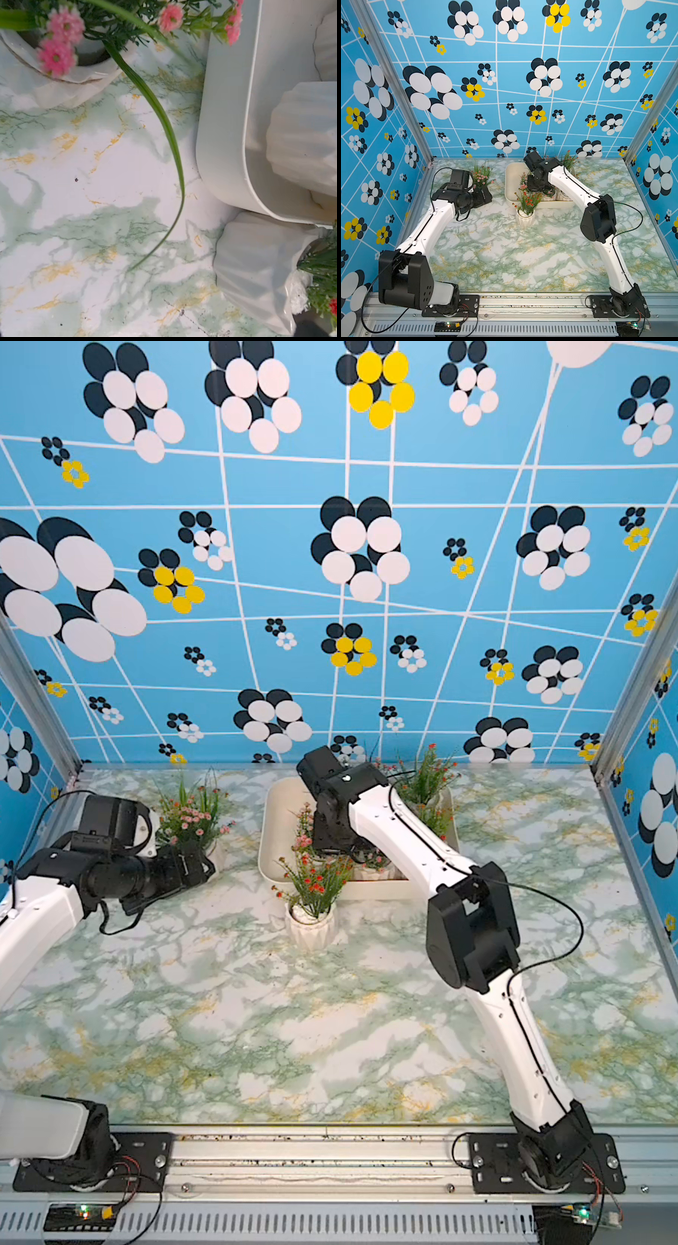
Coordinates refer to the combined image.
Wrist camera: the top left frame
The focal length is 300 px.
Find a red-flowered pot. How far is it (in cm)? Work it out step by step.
Position in the image: (256, 272)
Edges: (247, 314), (276, 220)
Apparent size = √((276 - 247)² + (314 - 220)²) = 98 px
Actual size ≈ 7.9 cm
Depth = focal length · actual size / apparent size = 300 · 7.9 / 98 = 24.2 cm
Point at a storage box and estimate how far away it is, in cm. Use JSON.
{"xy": [222, 110], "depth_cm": 23.2}
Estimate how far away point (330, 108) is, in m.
0.24
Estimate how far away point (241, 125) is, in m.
0.21
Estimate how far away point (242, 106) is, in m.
0.21
